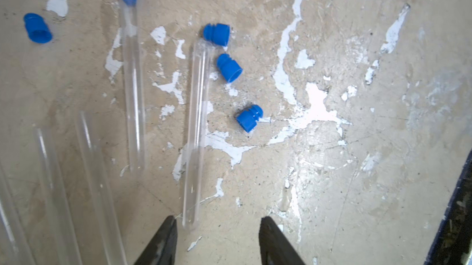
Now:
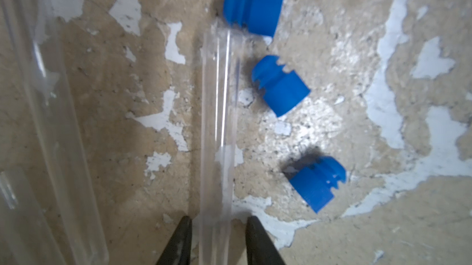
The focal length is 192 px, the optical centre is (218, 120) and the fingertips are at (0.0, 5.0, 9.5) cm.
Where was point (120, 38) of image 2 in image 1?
[154, 46]
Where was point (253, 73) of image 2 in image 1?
[216, 62]
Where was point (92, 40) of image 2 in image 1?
[140, 46]
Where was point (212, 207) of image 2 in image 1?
[195, 136]
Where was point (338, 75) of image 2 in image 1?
[260, 66]
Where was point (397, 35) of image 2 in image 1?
[286, 47]
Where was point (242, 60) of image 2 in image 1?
[212, 58]
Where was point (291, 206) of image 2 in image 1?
[239, 137]
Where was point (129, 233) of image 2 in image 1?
[147, 154]
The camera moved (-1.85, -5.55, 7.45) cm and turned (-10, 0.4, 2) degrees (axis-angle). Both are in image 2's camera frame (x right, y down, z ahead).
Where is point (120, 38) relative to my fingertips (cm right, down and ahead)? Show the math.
Match in image 1: (154, 46)
Lens distortion: small, but non-square pixels can throw off triangulation
Depth by eye ≈ 8.3 cm
Right of the camera ≈ -4.3 cm
Down from the camera ≈ -3.3 cm
Offset = (right, down, depth) − fingertips = (-4.3, -3.3, 8.3) − (0.0, 5.0, 9.5) = (-4.3, -8.3, -1.2) cm
Between the fingers? no
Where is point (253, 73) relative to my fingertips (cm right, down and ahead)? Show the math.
Match in image 1: (216, 62)
Lens distortion: small, but non-square pixels can throw off triangulation
Depth by eye ≈ 7.6 cm
Right of the camera ≈ 1.4 cm
Down from the camera ≈ -1.7 cm
Offset = (right, down, depth) − fingertips = (1.4, -1.7, 7.6) − (0.0, 5.0, 9.5) = (1.4, -6.7, -1.9) cm
Between the fingers? no
